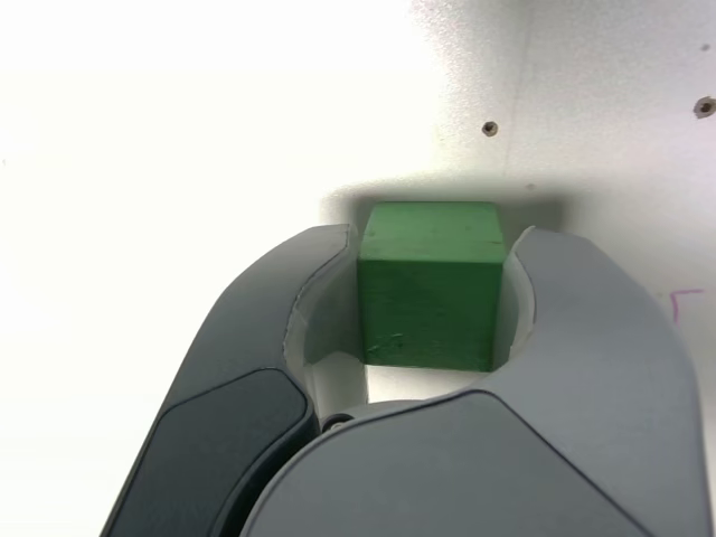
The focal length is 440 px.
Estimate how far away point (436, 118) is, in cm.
12.5
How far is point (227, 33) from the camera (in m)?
0.123
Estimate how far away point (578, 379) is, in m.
0.062
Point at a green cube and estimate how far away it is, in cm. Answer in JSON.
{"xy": [430, 283], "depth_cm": 11.1}
